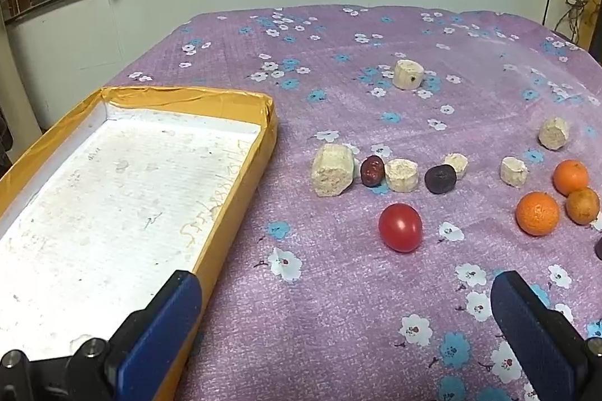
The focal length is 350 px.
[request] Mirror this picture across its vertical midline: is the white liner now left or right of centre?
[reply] right
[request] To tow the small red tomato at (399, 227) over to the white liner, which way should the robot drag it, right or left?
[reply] left
